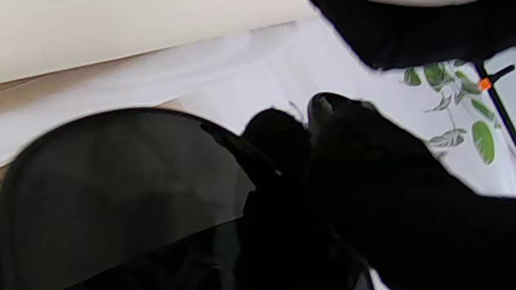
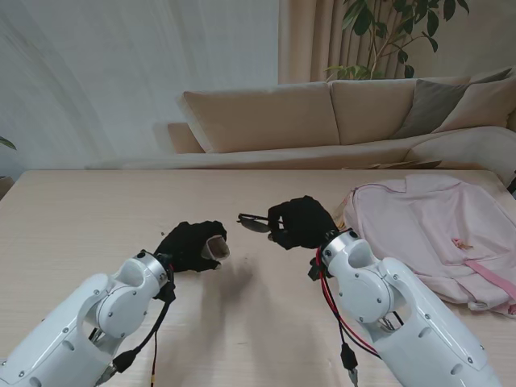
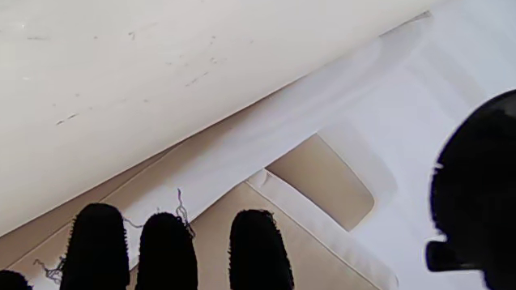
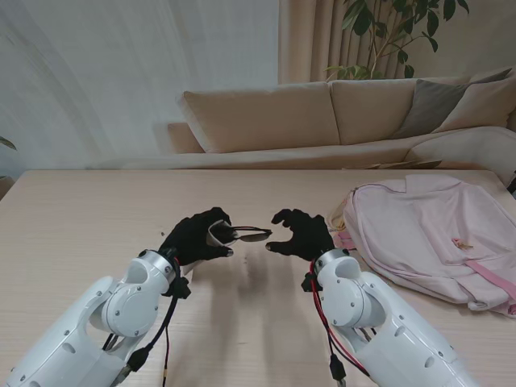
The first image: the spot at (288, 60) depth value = 758 millimetres
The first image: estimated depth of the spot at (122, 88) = 541 millimetres
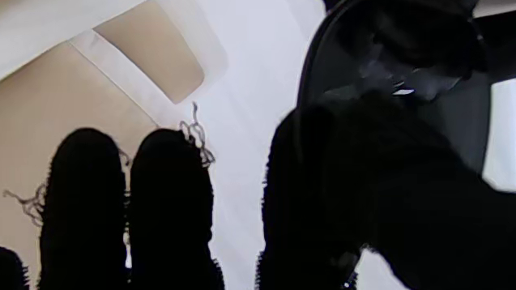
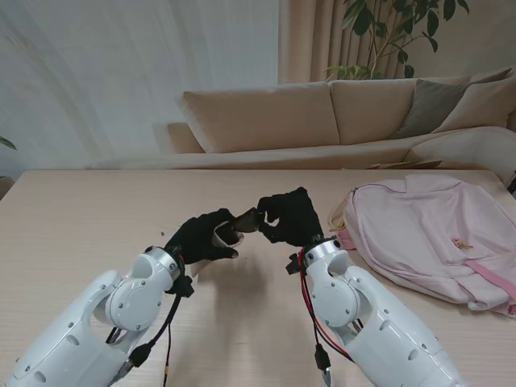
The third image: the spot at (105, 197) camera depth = 458 millimetres
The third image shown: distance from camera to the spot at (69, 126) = 291 millimetres
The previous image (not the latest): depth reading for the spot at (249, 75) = 602 millimetres
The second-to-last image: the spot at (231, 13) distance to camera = 602 millimetres
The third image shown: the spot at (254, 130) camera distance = 550 millimetres
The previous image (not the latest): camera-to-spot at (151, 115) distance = 485 millimetres
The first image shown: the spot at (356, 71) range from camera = 834 millimetres
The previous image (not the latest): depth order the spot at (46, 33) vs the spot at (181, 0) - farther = the spot at (181, 0)
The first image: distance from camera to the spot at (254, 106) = 682 millimetres
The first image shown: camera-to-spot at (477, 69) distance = 1040 millimetres
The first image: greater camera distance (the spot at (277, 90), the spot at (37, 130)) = the spot at (277, 90)
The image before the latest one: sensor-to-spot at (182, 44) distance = 545 millimetres
